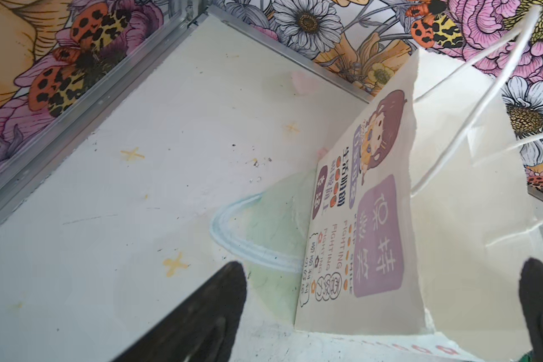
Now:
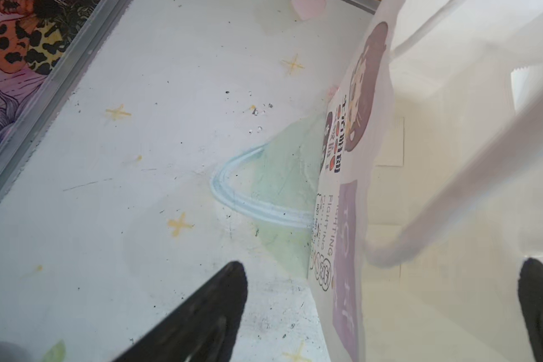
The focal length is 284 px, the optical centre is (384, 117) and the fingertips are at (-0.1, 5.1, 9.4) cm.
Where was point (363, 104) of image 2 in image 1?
[387, 135]
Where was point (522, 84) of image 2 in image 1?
[474, 137]
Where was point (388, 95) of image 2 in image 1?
[412, 125]
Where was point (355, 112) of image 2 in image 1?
[377, 143]
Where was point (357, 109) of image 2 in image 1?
[380, 140]
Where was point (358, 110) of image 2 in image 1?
[382, 140]
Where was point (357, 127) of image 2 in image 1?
[382, 150]
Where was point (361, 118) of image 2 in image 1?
[385, 143]
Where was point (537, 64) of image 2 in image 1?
[484, 127]
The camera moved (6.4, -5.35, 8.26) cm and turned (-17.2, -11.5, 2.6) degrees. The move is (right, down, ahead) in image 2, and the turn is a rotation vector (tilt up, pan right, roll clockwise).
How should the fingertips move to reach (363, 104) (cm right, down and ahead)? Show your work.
In image 1: (387, 135)
Lens distortion: small
Without the rotation = (387, 135) rotated by (17.2, 11.5, -2.6) degrees = (445, 46)
Disparity in x = 445 − 363 = 82 px
Pixels from centre = 445 − 384 = 61 px
Depth = (focal length × move right − pixels from centre × move ahead) / disparity = (284 × 6.4 − 61 × 8.26) / 82 = (1817.6 − 503.86) / 82 = 1313.74 / 82 = 16.0 cm
Right of the camera = (x − centre x) × depth / focal length = (363 − 384) × 16.0 / 284 = -1.2 cm
Down from the camera = (y − centre y) × depth / focal length = (104 − 117) × 16.0 / 284 = -0.7 cm
From the fingertips = (right, down, depth) − fingertips = (-1.2, -0.7, 16.0) − (-0.1, 5.1, 9.4) = (-1.1, -5.8, 6.6) cm
Between the fingers? no
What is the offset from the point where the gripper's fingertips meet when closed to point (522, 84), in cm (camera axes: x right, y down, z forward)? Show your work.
In image 1: (474, 137)
Lens distortion: small
Without the rotation = (474, 137) rotated by (17.2, 11.5, -2.6) degrees = (545, 42)
Disparity in y = 42 − 84 = -42 px
Pixels from centre = 42 − 117 = -75 px
Depth = (focal length × move down − pixels from centre × move ahead) / disparity = (284 × (-5.35) − (-75) × 8.26) / (-42) = (-1519.4 − (-619.5)) / (-42) = -899.9 / (-42) = 21.4 cm
Right of the camera = (x − centre x) × depth / focal length = (522 − 384) × 21.4 / 284 = 10.4 cm
Down from the camera = (y − centre y) × depth / focal length = (84 − 117) × 21.4 / 284 = -2.5 cm
From the fingertips = (right, down, depth) − fingertips = (10.4, -2.5, 21.4) − (-0.1, 5.1, 9.4) = (10.5, -7.6, 12.0) cm
Between the fingers? no
